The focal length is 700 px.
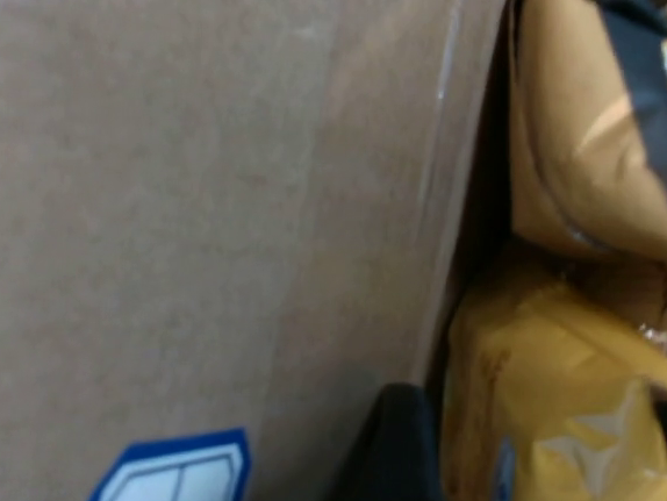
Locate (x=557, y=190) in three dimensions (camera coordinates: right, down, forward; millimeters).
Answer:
(40, -11, 128)

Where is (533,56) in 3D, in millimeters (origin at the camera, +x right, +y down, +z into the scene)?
(37, -36, 131)

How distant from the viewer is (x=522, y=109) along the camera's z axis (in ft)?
0.436

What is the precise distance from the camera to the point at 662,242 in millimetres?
116

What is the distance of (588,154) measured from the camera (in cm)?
12.2

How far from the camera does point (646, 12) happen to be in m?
0.128

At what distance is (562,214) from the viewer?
12.9cm

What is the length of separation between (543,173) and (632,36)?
0.028 metres

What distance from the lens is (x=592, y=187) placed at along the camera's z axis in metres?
0.122

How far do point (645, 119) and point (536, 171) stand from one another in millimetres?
20

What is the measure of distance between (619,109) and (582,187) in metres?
0.014

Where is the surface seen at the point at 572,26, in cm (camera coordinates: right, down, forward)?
(4.3, -4.0, 12.8)

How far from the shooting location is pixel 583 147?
122 mm

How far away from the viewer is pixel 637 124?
0.393ft

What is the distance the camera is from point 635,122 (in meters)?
0.120
